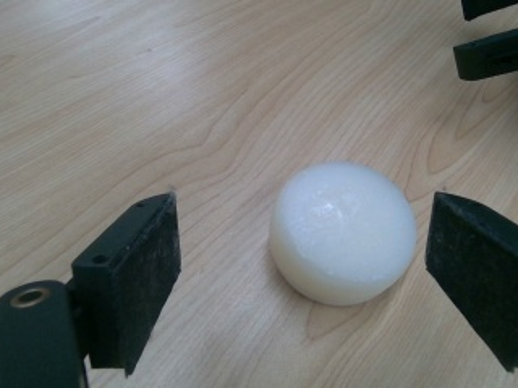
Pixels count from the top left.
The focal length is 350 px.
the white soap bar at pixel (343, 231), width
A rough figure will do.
0.06 metres
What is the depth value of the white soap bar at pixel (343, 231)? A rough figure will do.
0.15 metres
